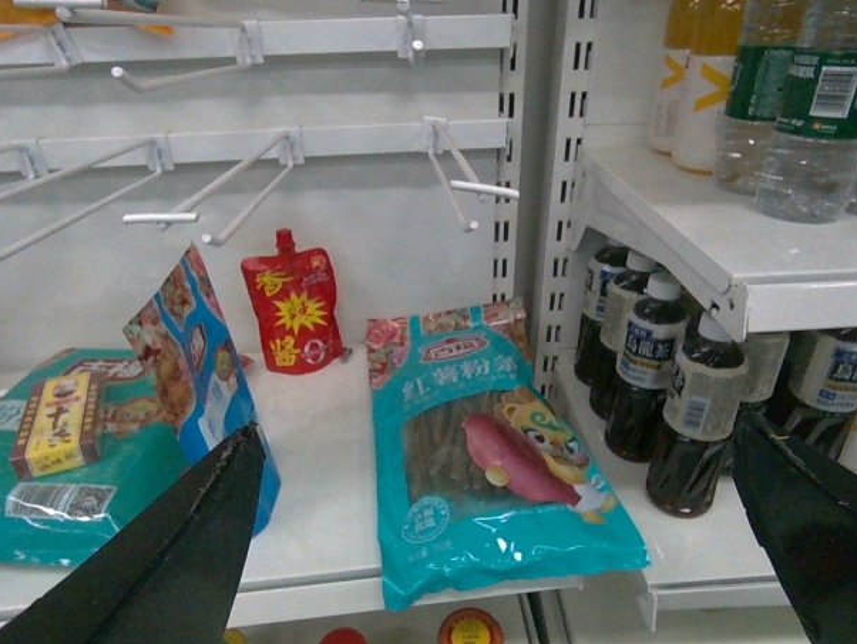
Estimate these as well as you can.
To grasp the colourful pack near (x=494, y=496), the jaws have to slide right.
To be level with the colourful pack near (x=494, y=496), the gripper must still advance two hundred fifty-three millimetres.
